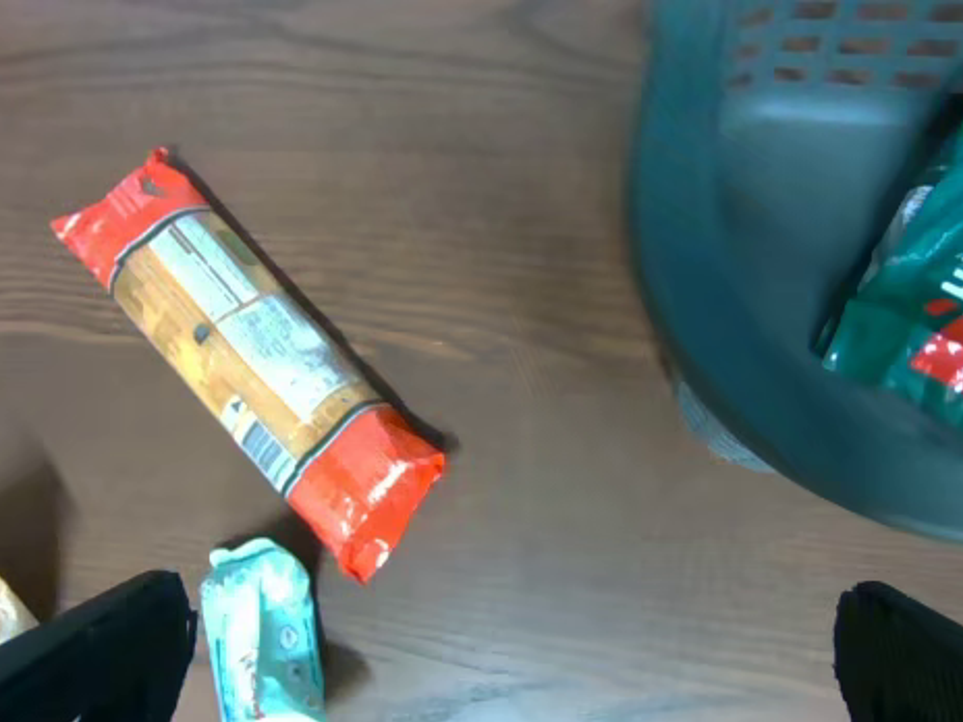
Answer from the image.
Prompt: Which direction in the image, down or up, should the red-ended packet be moved toward the teal pack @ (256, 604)?
[1] down [2] up
Response: [1]

Prompt: Should the robot shift its gripper right or left to make more space between the gripper and the teal pack?
[1] left [2] right
Response: [2]

Prompt: Would the gripper's fingertips be past the red-ended packet after a 5 inches push forward?
[1] Yes [2] No
Response: [2]

Prompt: gripper close to the red-ended packet: should it move right or left to back off?
[1] right [2] left
Response: [1]

